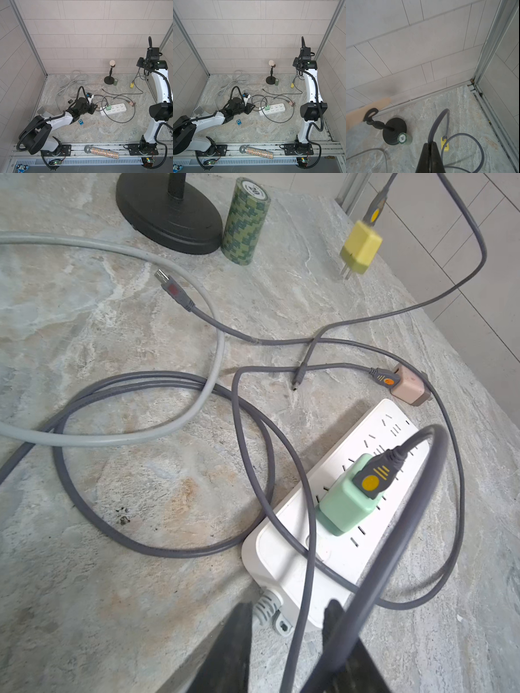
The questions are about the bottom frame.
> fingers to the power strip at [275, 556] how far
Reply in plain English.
Around 87 mm, I'd say.
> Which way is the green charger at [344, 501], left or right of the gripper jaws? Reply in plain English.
Right, judging by the image.
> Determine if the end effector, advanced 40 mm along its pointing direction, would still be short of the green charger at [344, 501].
Yep
